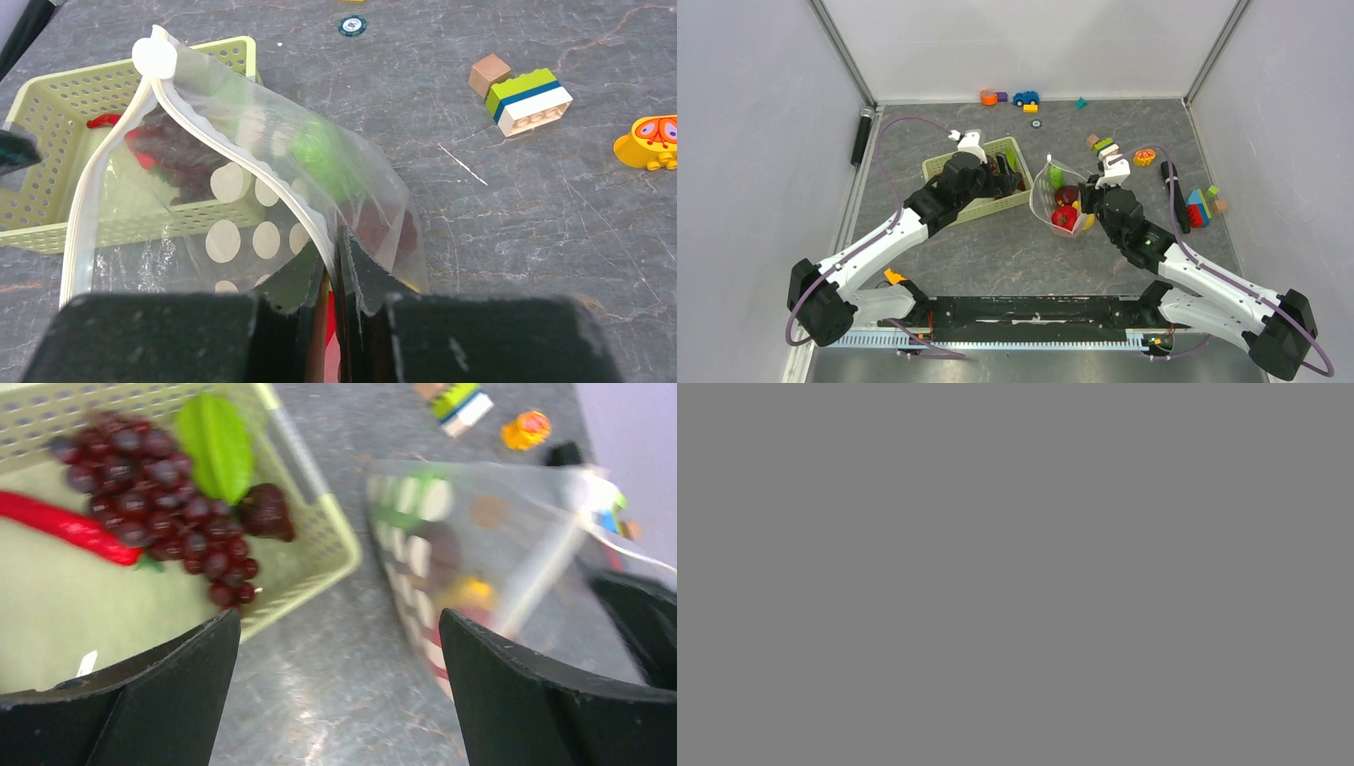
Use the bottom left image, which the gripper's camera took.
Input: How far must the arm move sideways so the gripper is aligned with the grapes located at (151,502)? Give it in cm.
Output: 14.1cm left.
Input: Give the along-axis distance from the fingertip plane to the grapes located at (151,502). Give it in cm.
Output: 12.5cm.
